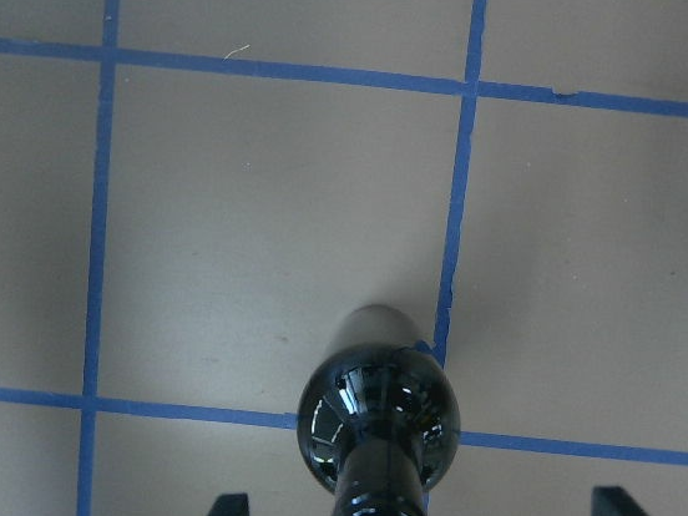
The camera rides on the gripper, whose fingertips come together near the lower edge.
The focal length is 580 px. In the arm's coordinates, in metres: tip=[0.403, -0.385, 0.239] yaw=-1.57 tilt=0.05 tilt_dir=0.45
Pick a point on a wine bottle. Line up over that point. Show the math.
Wine bottle: pixel (372, 413)
Where the gripper would land: (414, 478)
Gap right in the picture ≈ -0.015 m
Gap up in the picture ≈ 0.008 m
Picture right, in the arm's axes = (cos(yaw), sin(yaw)) = (cos(-1.57), sin(-1.57)) = (0.001, -1.000)
Picture up, in the arm's axes = (-sin(yaw), cos(yaw)) = (1.000, 0.001)
Move = gap right · picture right + gap up · picture up = -0.015 · (0.001, -1.000) + 0.008 · (1.000, 0.001) = (0.008, 0.015) m
Goal = tip + move = (0.403, -0.385) + (0.008, 0.015) = (0.411, -0.370) m
Distance to move = √(0.008² + 0.015²) = 0.017 m
Lined up before the move (within 0.02 m)? 0.017 < 0.02, so yes
